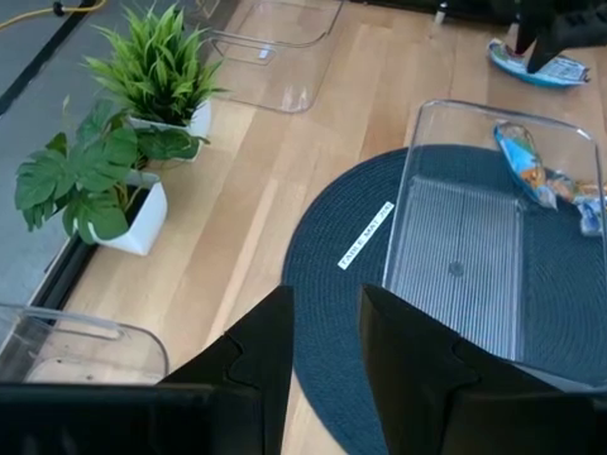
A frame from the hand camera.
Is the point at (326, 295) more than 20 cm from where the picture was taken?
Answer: yes
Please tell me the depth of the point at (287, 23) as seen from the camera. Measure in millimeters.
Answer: 623 mm
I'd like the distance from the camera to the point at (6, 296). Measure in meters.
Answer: 1.234 m
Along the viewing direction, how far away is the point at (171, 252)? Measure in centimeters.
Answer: 41.6 cm
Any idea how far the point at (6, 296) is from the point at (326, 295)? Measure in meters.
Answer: 1.289 m
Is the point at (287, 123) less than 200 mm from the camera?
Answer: no
